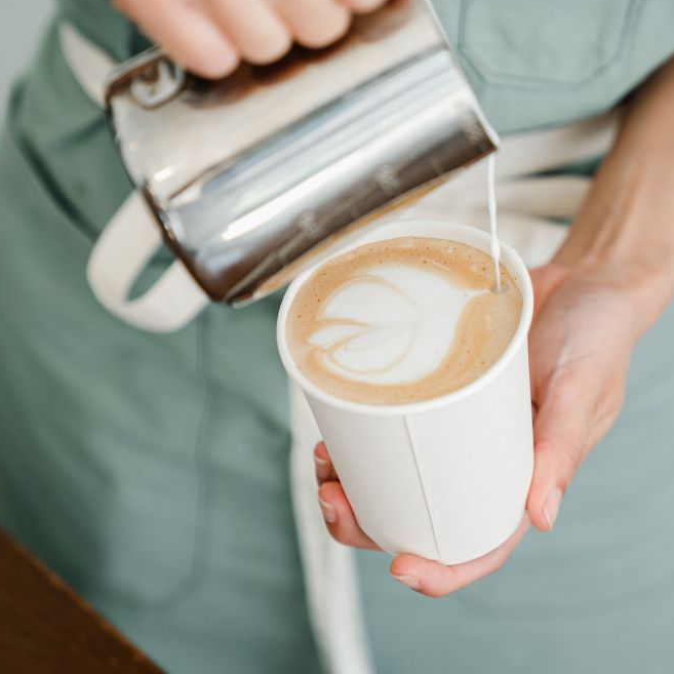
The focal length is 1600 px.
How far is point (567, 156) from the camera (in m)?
0.664
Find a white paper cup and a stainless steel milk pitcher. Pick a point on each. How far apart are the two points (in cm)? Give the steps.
White paper cup: at (435, 441), depth ≈ 50.4 cm
Stainless steel milk pitcher: at (294, 146), depth ≈ 48.0 cm
Offset across the image ≈ 10.1 cm
Depth offset = 50.4 - 48.0 = 2.4 cm
Distance = √(offset across the image² + depth offset²) = √(10.1² + 2.4²) = 10.4 cm
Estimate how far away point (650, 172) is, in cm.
63.3
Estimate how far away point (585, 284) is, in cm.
60.1
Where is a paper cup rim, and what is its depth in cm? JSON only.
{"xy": [430, 402], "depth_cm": 48.7}
